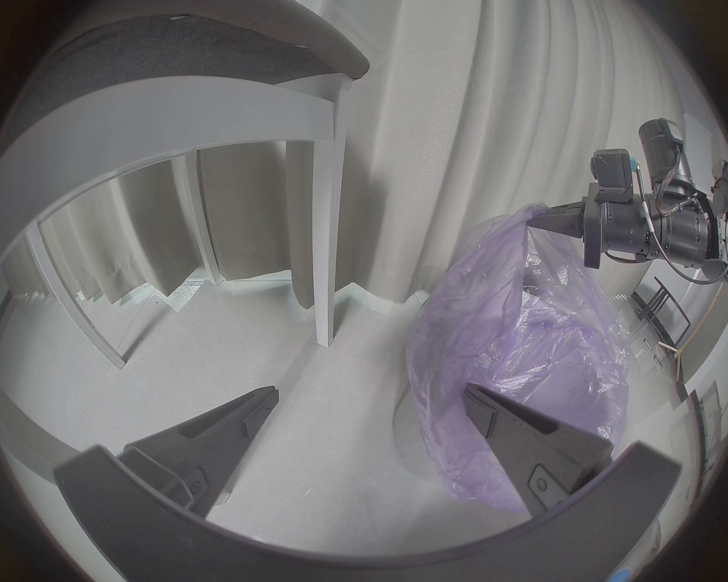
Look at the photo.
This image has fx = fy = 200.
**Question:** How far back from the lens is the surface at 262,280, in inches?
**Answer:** I'd estimate 20.9 in.

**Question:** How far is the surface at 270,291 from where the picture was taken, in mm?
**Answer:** Its depth is about 505 mm.

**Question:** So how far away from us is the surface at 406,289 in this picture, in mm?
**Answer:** Roughly 470 mm from the viewpoint.

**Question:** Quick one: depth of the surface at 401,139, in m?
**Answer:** I'd estimate 0.292 m.

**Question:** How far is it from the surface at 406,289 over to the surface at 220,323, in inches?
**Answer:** Best guess: 17.9 in.

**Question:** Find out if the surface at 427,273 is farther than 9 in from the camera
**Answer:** yes

